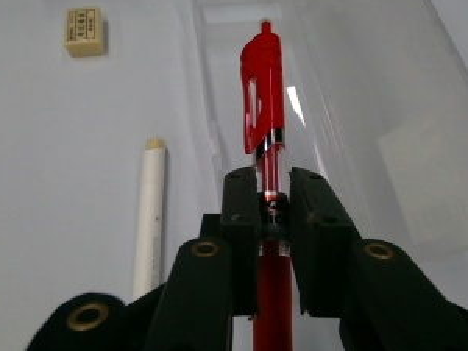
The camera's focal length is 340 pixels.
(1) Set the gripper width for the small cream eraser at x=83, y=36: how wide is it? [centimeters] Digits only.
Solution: 2.3
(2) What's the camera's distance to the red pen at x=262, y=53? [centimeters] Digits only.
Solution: 10.8
